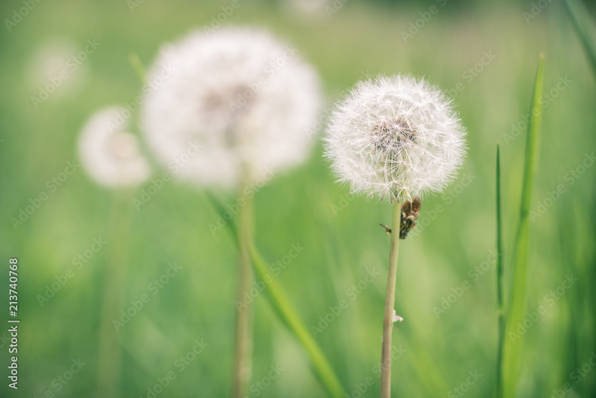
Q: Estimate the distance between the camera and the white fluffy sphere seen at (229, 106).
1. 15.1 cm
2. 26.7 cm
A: 1
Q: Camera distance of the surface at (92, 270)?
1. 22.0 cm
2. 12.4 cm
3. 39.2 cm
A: 1
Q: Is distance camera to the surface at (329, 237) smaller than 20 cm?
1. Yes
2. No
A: 1
